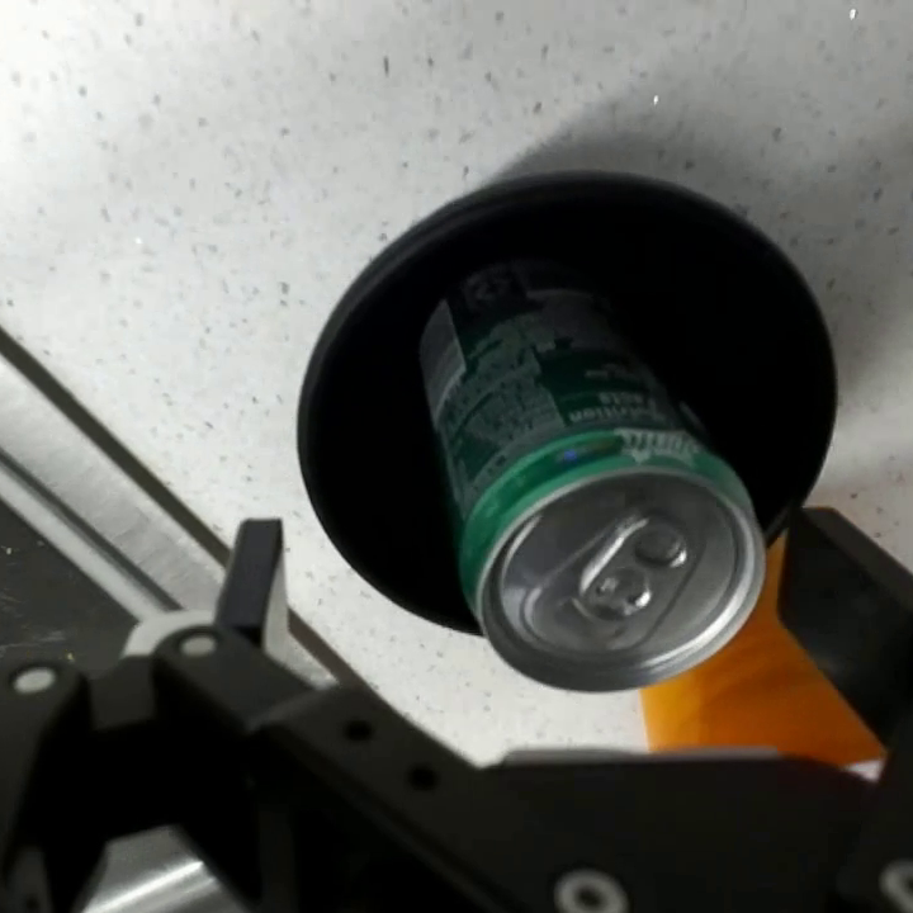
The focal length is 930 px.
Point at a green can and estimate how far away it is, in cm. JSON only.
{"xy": [554, 393], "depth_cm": 18.7}
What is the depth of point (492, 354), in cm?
20.6
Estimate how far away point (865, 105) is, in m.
0.231
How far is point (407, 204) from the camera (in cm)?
24.7
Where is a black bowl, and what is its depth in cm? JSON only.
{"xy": [364, 445], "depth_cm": 25.0}
